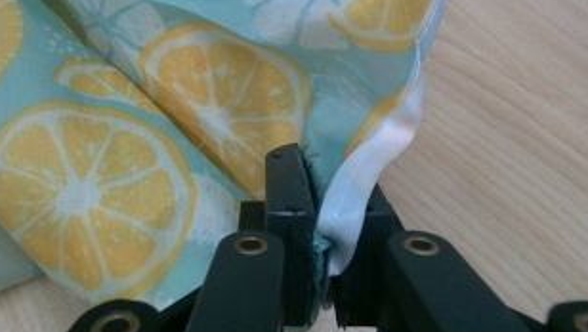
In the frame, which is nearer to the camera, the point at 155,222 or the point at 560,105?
the point at 155,222

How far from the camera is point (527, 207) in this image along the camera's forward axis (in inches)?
6.18

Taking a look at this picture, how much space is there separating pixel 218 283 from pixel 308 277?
0.02 metres

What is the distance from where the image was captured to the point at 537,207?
0.16m

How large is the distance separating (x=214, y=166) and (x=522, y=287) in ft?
0.36

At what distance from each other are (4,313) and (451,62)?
0.649ft

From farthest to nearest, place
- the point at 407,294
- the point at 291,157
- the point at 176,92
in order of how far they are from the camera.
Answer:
1. the point at 176,92
2. the point at 291,157
3. the point at 407,294

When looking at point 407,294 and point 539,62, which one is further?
point 539,62

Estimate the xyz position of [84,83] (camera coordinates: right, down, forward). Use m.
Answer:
(-0.069, -0.027, 0.132)

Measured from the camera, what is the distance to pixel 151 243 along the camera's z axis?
103 mm

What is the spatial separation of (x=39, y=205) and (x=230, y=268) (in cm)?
6.5

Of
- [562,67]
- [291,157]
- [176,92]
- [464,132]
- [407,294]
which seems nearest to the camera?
[407,294]

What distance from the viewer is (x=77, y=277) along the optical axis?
99mm

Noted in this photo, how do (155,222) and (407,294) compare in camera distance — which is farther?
(155,222)

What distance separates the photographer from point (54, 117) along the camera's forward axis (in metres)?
0.12

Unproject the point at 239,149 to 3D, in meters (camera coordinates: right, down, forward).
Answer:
(-0.017, -0.005, 0.130)

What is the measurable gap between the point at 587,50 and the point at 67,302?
241mm

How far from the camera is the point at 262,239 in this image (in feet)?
0.24

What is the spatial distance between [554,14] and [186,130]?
19.4 cm

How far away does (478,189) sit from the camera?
0.16m

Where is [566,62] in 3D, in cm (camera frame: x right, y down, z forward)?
(12.6, -4.8, 19.6)

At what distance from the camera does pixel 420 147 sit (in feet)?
0.55

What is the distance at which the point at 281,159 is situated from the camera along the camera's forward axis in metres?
0.10
